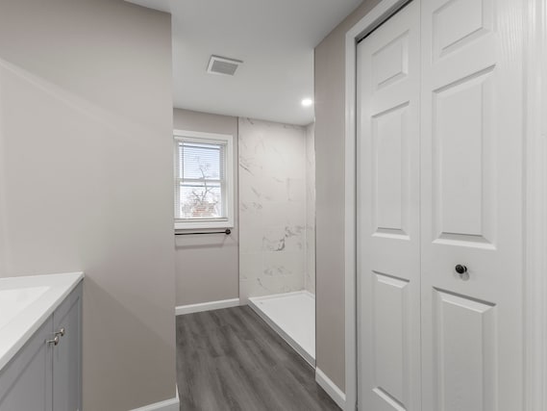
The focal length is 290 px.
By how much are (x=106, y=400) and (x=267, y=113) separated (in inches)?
124

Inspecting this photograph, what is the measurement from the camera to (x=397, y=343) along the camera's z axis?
1.50m

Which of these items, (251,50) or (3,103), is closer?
(3,103)

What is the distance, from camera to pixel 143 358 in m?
1.69

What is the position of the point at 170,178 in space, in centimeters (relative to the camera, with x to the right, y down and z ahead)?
(-64, -17, 178)

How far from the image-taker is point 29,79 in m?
1.48

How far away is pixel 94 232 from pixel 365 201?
1567 millimetres

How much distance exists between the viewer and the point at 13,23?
1.47 m

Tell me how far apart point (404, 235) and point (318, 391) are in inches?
51.3

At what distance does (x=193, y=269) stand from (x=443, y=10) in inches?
129

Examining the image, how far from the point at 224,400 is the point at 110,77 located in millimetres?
2136

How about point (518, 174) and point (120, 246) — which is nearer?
point (518, 174)

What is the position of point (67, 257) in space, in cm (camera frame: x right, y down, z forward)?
(-112, 28, 154)

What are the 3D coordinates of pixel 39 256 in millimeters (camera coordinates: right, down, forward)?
(-1232, 269, 1493)

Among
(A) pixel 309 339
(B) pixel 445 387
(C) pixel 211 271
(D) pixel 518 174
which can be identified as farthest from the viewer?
(C) pixel 211 271

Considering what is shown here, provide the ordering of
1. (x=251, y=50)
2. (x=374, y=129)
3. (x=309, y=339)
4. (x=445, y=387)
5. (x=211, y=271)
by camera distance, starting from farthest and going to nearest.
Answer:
(x=211, y=271), (x=309, y=339), (x=251, y=50), (x=374, y=129), (x=445, y=387)

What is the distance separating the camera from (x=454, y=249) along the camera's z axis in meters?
1.22

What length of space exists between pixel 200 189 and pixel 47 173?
85.2 inches

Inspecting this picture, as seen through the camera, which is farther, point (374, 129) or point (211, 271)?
point (211, 271)

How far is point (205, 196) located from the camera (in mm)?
3679

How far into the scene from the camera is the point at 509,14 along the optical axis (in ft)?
3.37

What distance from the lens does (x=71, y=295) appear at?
141 cm

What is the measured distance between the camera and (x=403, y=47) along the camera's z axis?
57.6 inches
